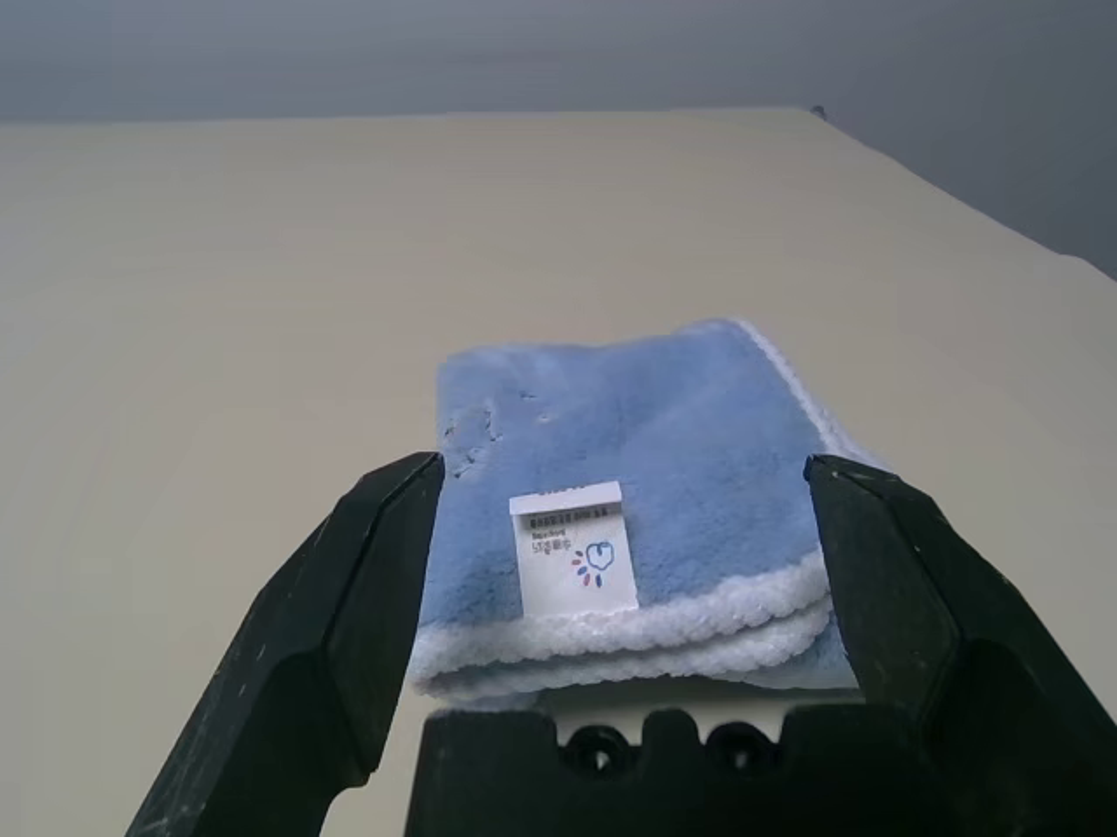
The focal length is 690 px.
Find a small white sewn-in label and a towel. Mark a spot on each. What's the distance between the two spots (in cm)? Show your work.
Small white sewn-in label: at (571, 539), depth ≈ 15.2 cm
Towel: at (695, 417), depth ≈ 17.3 cm
Gap across the image ≈ 4.2 cm
Depth gap = 17.3 - 15.2 = 2.1 cm
Straight-line distance = √(gap across the image² + depth gap²) = √(4.2² + 2.1²) = 4.7 cm
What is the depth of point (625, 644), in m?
0.147
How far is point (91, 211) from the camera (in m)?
0.528
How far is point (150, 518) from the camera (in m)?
0.220
